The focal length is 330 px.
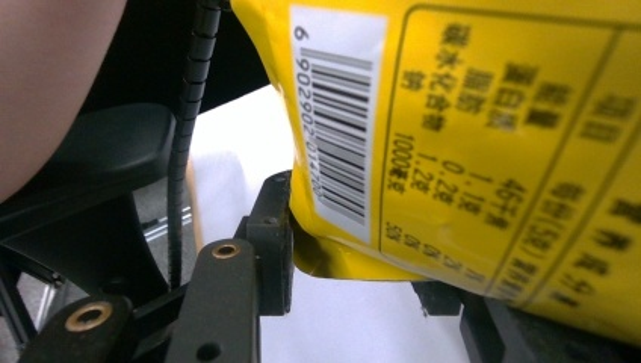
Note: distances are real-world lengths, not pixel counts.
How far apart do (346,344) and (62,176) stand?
7.76 inches

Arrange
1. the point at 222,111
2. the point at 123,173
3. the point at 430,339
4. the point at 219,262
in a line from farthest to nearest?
1. the point at 222,111
2. the point at 123,173
3. the point at 430,339
4. the point at 219,262

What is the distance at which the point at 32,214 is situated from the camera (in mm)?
202

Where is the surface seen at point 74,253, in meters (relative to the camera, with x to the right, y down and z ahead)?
(-0.186, 0.055, 0.247)

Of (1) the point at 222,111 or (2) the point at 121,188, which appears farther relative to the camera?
(1) the point at 222,111

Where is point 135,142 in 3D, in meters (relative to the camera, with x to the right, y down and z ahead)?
(-0.124, -0.026, 0.220)

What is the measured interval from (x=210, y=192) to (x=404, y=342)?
181 mm

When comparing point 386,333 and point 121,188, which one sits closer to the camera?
point 386,333

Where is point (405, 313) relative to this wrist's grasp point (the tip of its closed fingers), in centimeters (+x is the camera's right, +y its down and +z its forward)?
(3.5, 6.1, 5.5)

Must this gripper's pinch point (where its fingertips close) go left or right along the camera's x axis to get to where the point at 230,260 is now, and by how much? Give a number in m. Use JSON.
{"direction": "left", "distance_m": 0.028}

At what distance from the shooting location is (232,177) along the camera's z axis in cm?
27.1

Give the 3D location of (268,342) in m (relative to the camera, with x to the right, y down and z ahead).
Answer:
(-0.028, 0.086, 0.175)

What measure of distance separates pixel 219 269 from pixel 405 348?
12.5cm

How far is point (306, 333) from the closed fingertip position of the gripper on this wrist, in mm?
97

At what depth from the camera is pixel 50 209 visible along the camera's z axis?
204mm

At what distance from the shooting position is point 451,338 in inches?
6.09

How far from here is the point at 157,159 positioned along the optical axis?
21.6cm

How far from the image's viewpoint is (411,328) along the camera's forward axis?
6.36 inches

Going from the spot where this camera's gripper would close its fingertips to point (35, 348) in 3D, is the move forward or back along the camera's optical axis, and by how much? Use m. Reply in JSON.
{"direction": "back", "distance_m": 0.061}

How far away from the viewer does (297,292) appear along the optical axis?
0.190m

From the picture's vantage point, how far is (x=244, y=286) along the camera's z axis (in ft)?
0.207

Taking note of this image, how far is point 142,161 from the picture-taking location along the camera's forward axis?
0.694ft

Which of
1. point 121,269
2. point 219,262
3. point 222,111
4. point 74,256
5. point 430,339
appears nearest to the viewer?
point 219,262

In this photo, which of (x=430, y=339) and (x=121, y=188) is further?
(x=121, y=188)

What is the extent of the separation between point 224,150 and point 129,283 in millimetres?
147

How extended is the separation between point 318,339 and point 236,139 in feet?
0.642

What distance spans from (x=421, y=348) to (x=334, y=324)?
4.4cm
